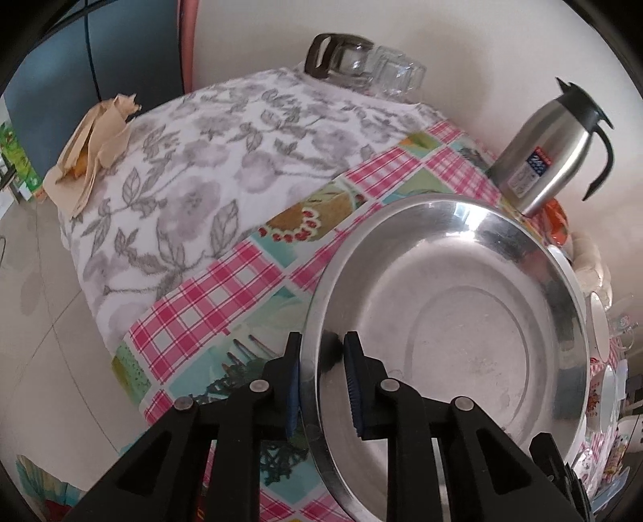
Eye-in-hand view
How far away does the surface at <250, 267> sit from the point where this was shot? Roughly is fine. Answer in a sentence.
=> I'd estimate 0.18 metres.
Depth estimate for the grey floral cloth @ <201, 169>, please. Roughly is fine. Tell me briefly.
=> Around 0.22 metres.
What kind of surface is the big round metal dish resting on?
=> A table with a patchwork-print cover
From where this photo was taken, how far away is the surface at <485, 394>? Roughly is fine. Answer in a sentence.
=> The camera is 0.13 metres from the surface at <485, 394>.
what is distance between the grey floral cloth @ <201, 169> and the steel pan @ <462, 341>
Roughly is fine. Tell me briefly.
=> 0.28 metres
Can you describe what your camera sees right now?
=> My black gripper fingers are reaching over a large, round, shiny metal pan that looks empty. Around it are patterned cloth coverings, a steel jug with a black handle and lid, some glassware, and a row of cups and bowls along the right side. A tiled floor shows at the left.
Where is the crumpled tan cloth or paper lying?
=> It is on the edge of the floral cloth, at the upper left.
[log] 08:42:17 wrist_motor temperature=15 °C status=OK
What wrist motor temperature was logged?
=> 15 °C
